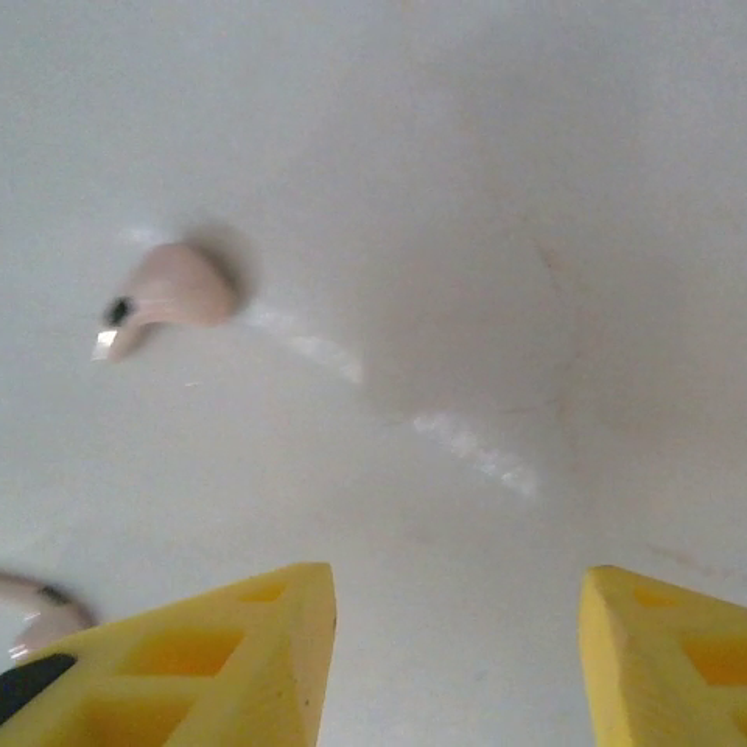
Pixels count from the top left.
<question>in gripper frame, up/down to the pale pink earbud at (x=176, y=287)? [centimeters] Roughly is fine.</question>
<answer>up: 4 cm</answer>
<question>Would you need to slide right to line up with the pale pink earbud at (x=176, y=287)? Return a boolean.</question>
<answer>false</answer>
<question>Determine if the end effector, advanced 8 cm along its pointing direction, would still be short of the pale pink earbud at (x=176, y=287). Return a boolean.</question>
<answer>false</answer>
